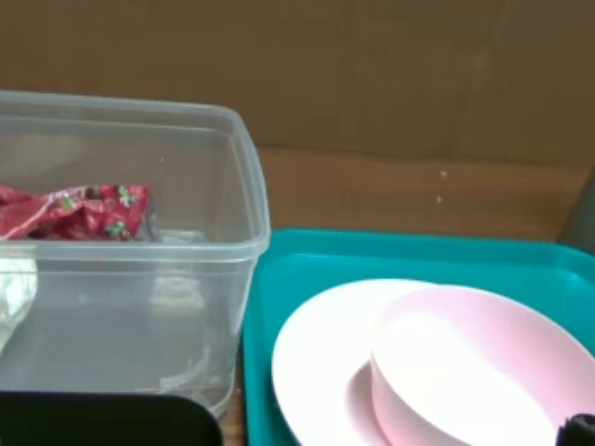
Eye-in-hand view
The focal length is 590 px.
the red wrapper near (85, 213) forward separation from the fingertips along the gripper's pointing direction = 0.269 meters
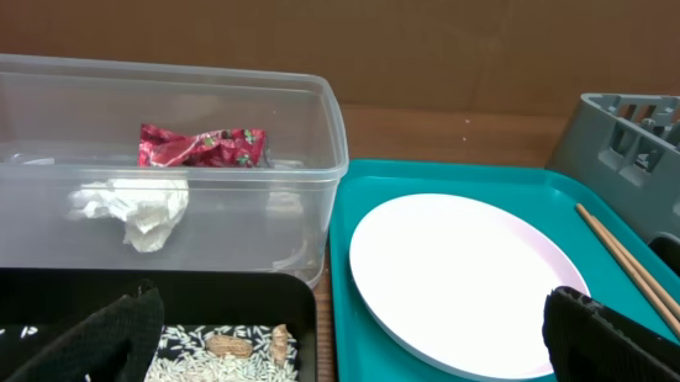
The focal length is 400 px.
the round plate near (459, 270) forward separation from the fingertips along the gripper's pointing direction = 0.188 meters
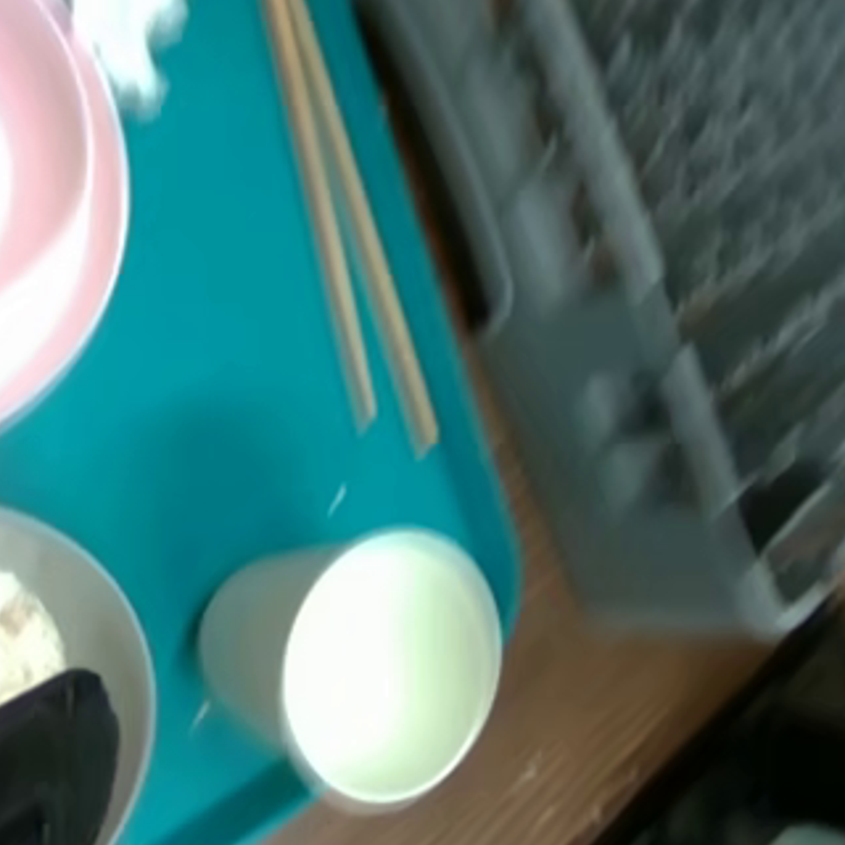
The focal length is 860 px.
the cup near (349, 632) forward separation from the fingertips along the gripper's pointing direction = 0.133 meters
